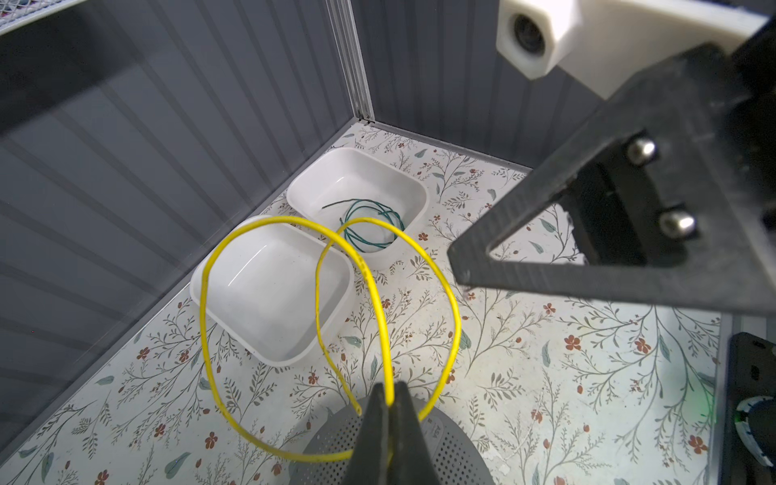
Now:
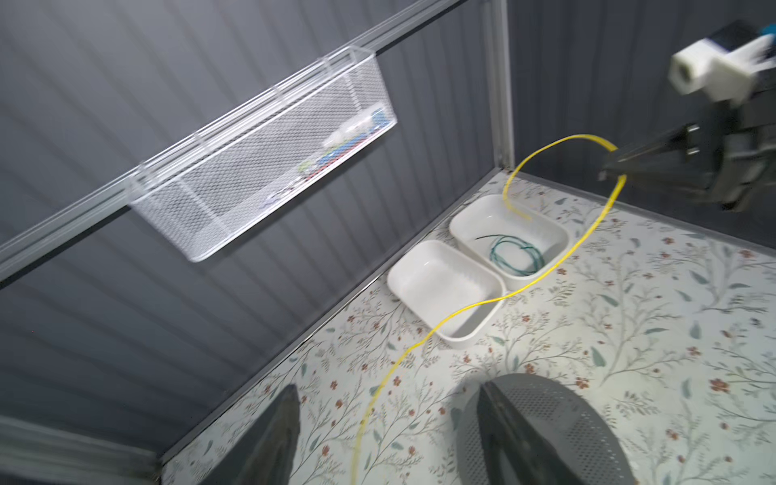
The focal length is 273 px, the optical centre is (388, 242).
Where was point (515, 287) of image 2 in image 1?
[369, 266]
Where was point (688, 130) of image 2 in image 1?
moved
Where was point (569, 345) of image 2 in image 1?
[433, 328]
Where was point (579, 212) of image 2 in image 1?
[439, 164]
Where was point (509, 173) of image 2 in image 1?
[368, 124]
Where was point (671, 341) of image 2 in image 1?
[530, 301]
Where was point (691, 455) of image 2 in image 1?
[555, 435]
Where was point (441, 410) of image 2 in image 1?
[276, 468]
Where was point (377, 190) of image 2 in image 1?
[156, 146]
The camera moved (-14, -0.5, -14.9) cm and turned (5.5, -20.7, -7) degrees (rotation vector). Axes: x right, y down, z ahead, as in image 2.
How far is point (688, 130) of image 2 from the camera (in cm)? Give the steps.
Same point in image 1: it moved, so can't triangulate
Estimated depth ≈ 23.8 cm
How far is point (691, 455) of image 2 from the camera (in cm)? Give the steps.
Same point in image 1: (555, 435)
Lens distortion: small, but non-square pixels can throw off triangulation
Estimated depth ≈ 34.9 cm
